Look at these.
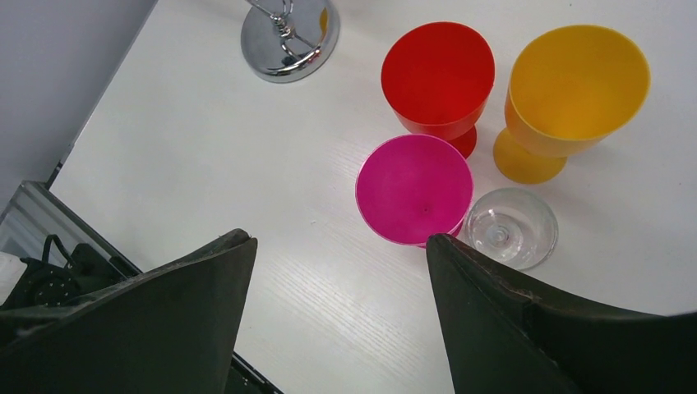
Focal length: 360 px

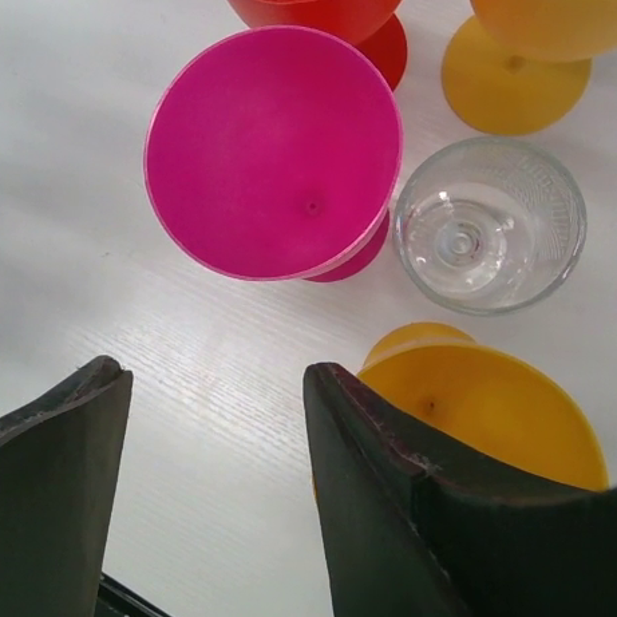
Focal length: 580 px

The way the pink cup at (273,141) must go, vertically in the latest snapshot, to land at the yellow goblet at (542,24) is up.
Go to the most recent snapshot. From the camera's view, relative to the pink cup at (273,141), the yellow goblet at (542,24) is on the right.
